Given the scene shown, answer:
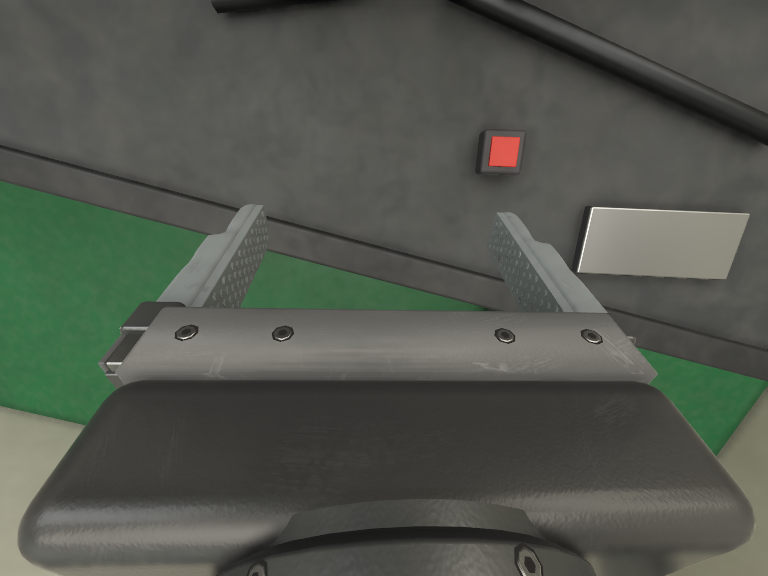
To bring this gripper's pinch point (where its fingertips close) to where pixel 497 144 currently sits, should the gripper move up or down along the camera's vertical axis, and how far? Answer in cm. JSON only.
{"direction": "up", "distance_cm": 12.0}

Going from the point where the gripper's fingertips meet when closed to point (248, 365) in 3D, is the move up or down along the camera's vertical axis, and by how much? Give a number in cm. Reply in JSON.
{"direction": "down", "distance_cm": 4.6}

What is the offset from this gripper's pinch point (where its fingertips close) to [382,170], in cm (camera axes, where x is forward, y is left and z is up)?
(21.4, 0.0, 10.6)

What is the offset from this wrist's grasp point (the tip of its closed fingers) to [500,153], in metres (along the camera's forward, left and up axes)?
(0.179, -0.124, 0.111)

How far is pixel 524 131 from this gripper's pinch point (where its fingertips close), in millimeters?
265

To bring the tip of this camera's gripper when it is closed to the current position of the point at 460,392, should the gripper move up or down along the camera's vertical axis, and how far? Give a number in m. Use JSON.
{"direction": "down", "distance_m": 0.050}

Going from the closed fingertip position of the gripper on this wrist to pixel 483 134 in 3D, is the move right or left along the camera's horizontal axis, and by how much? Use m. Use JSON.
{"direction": "right", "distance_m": 0.107}

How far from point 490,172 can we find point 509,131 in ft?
0.142

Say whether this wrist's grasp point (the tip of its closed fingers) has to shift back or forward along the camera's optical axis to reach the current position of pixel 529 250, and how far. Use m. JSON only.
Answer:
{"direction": "back", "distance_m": 0.031}

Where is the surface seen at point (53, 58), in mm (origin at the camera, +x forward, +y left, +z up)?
(351, 360, 250)

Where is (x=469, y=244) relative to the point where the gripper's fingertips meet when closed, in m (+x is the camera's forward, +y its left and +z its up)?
(0.237, -0.107, 0.023)

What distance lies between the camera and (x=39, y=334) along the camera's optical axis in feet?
4.689

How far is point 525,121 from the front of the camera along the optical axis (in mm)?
356

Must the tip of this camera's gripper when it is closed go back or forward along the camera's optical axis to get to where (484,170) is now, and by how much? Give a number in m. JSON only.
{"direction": "forward", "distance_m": 0.187}

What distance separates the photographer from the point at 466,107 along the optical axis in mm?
353

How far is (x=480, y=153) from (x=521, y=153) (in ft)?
0.138

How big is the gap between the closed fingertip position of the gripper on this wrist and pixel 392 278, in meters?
0.238

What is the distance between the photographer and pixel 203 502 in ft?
0.149

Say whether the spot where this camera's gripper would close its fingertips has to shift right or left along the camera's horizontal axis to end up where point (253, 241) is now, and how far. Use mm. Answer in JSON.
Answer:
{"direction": "left", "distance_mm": 55}

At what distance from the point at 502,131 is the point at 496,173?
41mm
